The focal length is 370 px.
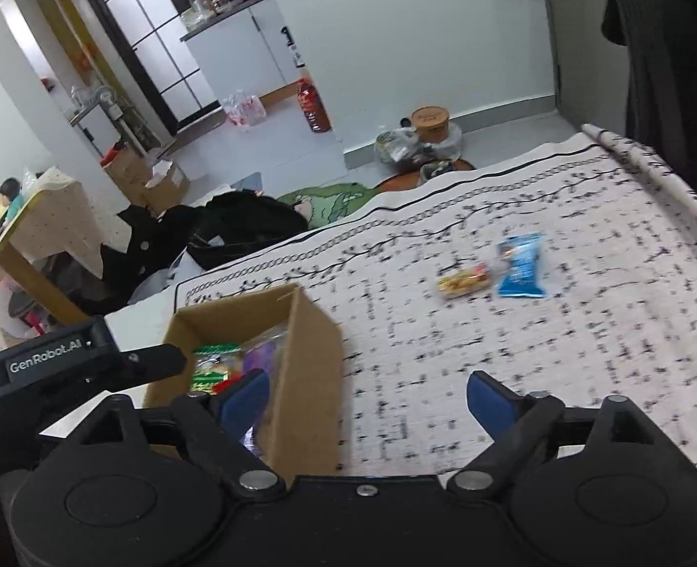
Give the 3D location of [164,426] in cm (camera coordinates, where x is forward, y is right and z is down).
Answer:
(7.8, -4.6, 3.5)

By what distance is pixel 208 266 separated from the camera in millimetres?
1046

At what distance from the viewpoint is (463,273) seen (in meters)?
0.325

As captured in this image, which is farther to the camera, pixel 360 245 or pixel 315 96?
pixel 315 96

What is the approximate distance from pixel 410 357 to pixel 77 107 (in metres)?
2.985

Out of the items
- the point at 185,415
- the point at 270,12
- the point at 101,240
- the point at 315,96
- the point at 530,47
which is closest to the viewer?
the point at 185,415

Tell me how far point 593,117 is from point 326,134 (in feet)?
3.827

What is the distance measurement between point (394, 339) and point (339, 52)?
110.6 cm

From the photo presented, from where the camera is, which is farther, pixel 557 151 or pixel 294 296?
pixel 557 151

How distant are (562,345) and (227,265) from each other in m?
0.444

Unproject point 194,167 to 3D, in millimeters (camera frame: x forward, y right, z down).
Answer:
(2080, -972, -727)

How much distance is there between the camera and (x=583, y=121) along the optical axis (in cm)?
103.0

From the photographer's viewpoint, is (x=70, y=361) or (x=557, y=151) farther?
(x=557, y=151)

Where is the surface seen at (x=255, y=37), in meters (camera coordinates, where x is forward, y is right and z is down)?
(1.879, -0.606, -1.546)

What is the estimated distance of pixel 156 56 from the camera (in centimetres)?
222.3

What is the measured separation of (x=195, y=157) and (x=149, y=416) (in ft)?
8.217

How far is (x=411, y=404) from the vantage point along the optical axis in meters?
0.291

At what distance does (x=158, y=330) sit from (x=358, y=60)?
1071 millimetres

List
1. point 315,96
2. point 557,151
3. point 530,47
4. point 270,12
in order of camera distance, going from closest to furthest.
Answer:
point 557,151
point 530,47
point 315,96
point 270,12

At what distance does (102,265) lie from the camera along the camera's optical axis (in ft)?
3.617

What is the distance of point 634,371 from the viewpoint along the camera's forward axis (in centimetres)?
21.7

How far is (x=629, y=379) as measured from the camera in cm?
21.8

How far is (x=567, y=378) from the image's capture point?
246 millimetres
